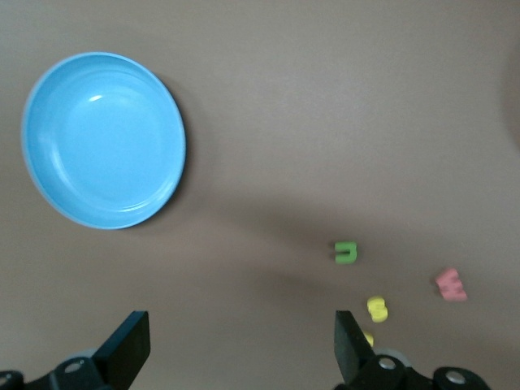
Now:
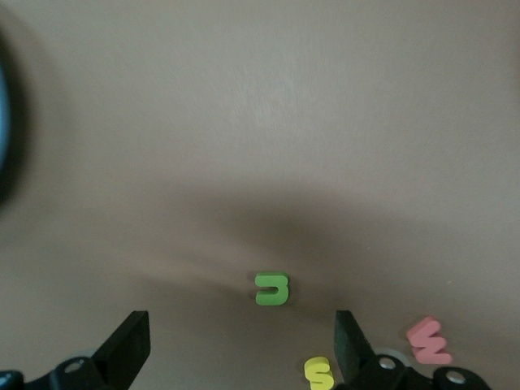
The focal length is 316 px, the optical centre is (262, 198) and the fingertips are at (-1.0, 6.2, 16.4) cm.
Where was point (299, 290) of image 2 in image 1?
[364, 251]
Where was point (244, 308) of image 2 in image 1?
[326, 267]
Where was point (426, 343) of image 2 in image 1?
[449, 286]
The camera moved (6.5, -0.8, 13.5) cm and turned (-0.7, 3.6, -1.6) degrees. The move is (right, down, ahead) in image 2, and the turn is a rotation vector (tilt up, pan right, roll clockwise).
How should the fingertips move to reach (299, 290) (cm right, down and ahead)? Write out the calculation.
Same point in image 1: (364, 251)
Lens distortion: small
Without the rotation = (364, 251) rotated by (0.7, -3.6, 1.6) degrees = (341, 249)
Shift in x = 341 - 299 = 42 px
Pixels from centre = 341 - 262 = 79 px
Depth = (focal length * move right - pixels from centre * move ahead) / shift = (316 * 6.5 - 79 * 13.5) / 42 = (2054 - 1066.5) / 42 = 987.5 / 42 = 23.5 cm
Right of the camera = (x - centre x) * depth / focal length = (299 - 262) * 23.5 / 316 = 2.8 cm
Down from the camera = (y - centre y) * depth / focal length = (290 - 198) * 23.5 / 316 = 6.8 cm
From the fingertips = (right, down, depth) - fingertips = (2.8, 6.8, 23.5) - (-1.0, 6.2, 16.4) = (3.8, 0.6, 7.1) cm
Would closing now pinch that exact spot? no
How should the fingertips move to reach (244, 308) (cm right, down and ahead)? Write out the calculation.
Same point in image 1: (326, 267)
Lens distortion: small
Without the rotation = (326, 267) rotated by (0.7, -3.6, 1.6) degrees = (304, 264)
Shift in x = 304 - 244 = 60 px
Pixels from centre = 304 - 262 = 42 px
Depth = (focal length * move right - pixels from centre * move ahead) / shift = (316 * 6.5 - 42 * 13.5) / 60 = (2054 - 567) / 60 = 1487 / 60 = 24.8 cm
Right of the camera = (x - centre x) * depth / focal length = (244 - 262) * 24.8 / 316 = -1.4 cm
Down from the camera = (y - centre y) * depth / focal length = (308 - 198) * 24.8 / 316 = 8.6 cm
From the fingertips = (right, down, depth) - fingertips = (-1.4, 8.6, 24.8) - (-1.0, 6.2, 16.4) = (-0.4, 2.4, 8.4) cm
Would closing now pinch that exact spot? no
